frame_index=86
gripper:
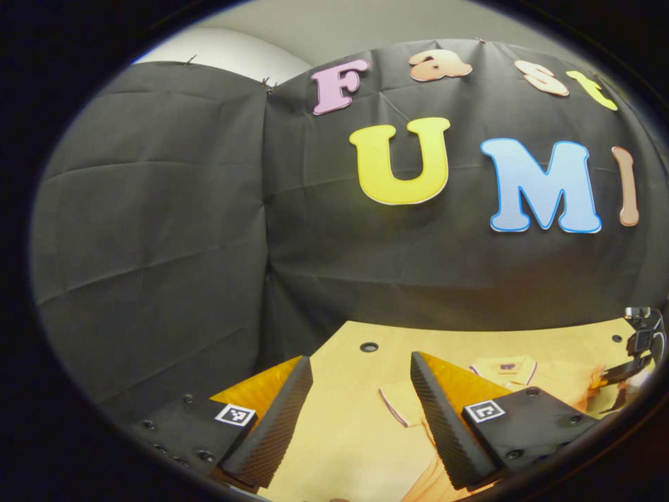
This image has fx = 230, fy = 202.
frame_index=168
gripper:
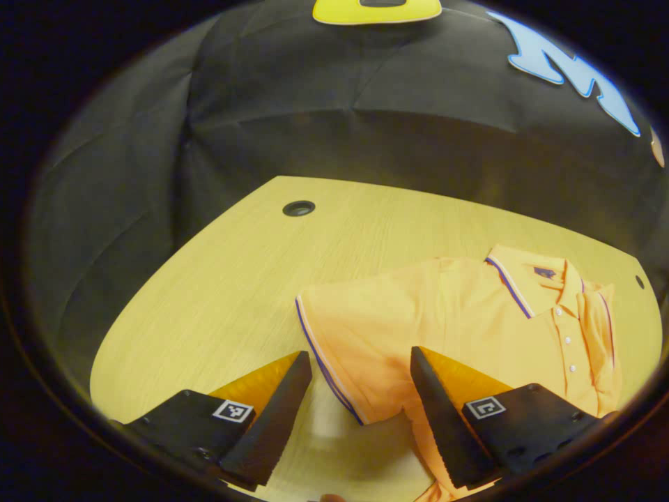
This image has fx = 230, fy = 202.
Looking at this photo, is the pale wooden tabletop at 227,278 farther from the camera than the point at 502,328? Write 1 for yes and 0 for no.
1
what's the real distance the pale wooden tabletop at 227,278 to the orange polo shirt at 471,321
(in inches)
Approximately 10.2 inches
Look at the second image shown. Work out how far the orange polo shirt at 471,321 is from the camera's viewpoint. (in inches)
Approximately 6.6 inches
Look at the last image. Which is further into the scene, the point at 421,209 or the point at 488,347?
The point at 421,209
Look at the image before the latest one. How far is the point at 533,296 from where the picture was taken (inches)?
Approximately 17.9 inches
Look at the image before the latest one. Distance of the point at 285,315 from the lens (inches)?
Approximately 39.4 inches
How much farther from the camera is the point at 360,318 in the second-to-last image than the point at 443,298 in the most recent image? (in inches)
23.8 inches
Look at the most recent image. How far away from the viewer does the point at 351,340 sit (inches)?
Approximately 6.6 inches
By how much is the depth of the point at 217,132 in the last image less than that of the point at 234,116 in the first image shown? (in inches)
13.3 inches
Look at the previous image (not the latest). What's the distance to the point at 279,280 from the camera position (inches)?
Approximately 38.6 inches
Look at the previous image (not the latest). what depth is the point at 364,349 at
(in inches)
Approximately 23.9 inches
